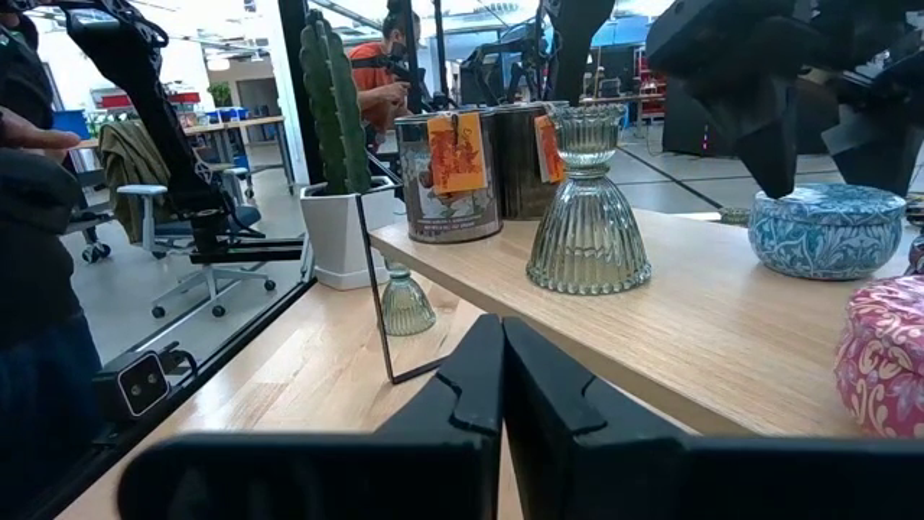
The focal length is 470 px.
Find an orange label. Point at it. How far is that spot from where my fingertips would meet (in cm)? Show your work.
Where the fingertips would meet: at (506, 339), depth ≈ 10.9 cm
Orange label: at (454, 129), depth ≈ 31.0 cm
Forward = object depth - fingertip depth = 31.0 - 10.9 = 20.1 cm
Right of the fingertips ≈ -1.5 cm
Down from the fingertips ≈ -10.5 cm
Total distance = √(forward² + right² + down²) = √(20.1² + (-1.5)² + (-10.5)²) = 22.7 cm
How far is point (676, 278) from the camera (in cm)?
25.5
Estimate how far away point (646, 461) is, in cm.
4.2
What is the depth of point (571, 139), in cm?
24.0
